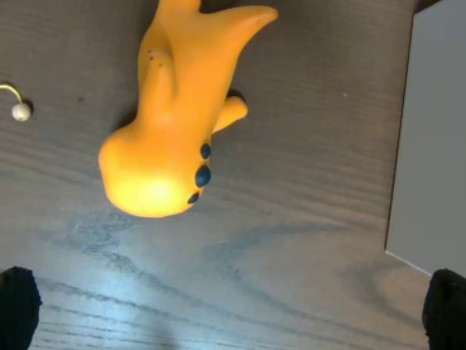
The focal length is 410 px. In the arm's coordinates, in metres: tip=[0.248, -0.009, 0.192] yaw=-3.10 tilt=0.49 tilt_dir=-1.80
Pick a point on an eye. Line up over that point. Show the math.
Eye: pixel (203, 172)
Where the gripper would land: (187, 205)
Error right in the picture ~ 0.009 m
Error up in the picture ~ 0.020 m
Picture right, in the arm's axes = (cos(yaw), sin(yaw)) = (cos(-3.10), sin(-3.10)) = (-0.999, -0.042)
Picture up, in the arm's axes = (-sin(yaw), cos(yaw)) = (0.042, -0.999)
Move = error right * picture right + error up * picture up = 0.009 * (-0.999, -0.042) + 0.020 * (0.042, -0.999) = (-0.008, -0.020) m
Target = tip + move = (0.248, -0.009) + (-0.008, -0.020) = (0.240, -0.029) m
Distance to move = sqrt((-0.008)**2 + (-0.020)**2) = 0.022 m
Lined up before the move (within 0.02 m)? 0.022 >= 0.02, so no
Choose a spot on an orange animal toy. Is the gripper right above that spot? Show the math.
Orange animal toy: pixel (155, 152)
Where the gripper would land: (187, 205)
Error right in the picture ~ -0.019 m
Error up in the picture ~ 0.031 m
Picture right, in the arm's axes = (cos(yaw), sin(yaw)) = (cos(-3.10), sin(-3.10)) = (-0.999, -0.042)
Picture up, in the arm's axes = (-sin(yaw), cos(yaw)) = (0.042, -0.999)
Move = error right * picture right + error up * picture up = -0.019 * (-0.999, -0.042) + 0.031 * (0.042, -0.999) = (0.020, -0.030) m
Target = tip + move = (0.248, -0.009) + (0.020, -0.030) = (0.268, -0.039) m
Distance to move = sqrt(0.020**2 + (-0.030)**2) = 0.036 m
Lined up (within 0.02 m)? 0.036 >= 0.02, so no
